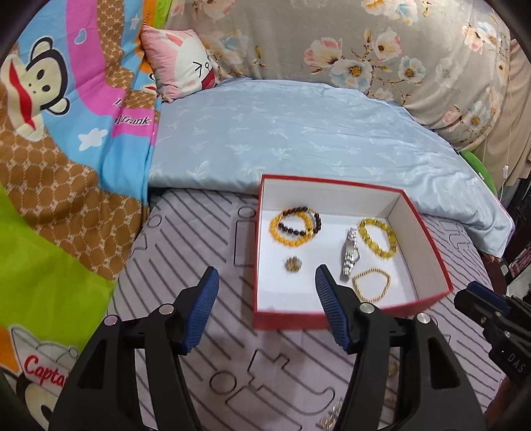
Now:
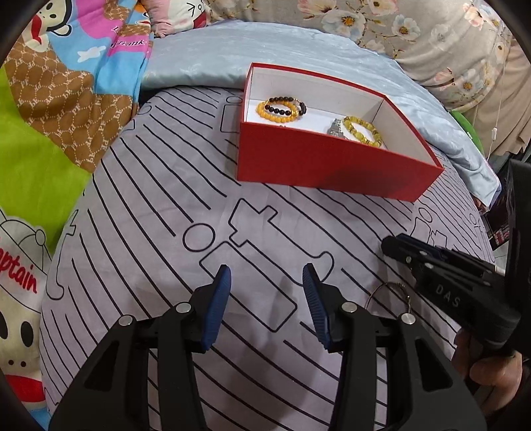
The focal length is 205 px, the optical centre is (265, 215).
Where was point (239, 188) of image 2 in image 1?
[255, 338]
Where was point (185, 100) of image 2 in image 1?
[195, 212]
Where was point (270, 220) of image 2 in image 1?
[283, 367]
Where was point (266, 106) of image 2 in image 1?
[280, 225]
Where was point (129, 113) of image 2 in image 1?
[139, 218]
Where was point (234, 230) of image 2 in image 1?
[252, 377]
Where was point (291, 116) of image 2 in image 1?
[306, 236]
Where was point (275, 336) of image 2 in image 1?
out of view
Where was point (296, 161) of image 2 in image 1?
[308, 324]
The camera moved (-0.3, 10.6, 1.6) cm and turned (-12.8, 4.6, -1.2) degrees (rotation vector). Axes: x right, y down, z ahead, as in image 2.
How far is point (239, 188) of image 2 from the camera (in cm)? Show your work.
In image 1: (255, 338)
Lens distortion: too large to triangulate
Estimated depth ≈ 18.5 cm
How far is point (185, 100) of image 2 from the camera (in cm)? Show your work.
In image 1: (195, 212)
Lens distortion: too large to triangulate
Estimated depth ≈ 26.1 cm
